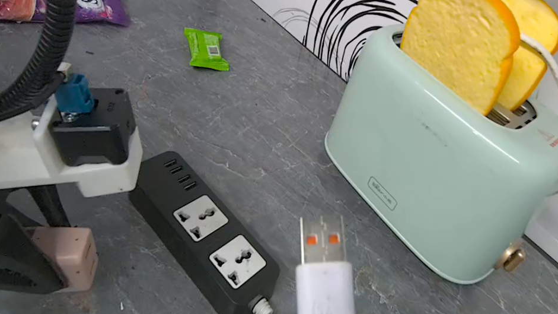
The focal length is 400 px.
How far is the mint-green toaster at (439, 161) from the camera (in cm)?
38.0
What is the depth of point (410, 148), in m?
0.378
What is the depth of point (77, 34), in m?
0.519
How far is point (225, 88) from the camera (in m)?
0.533
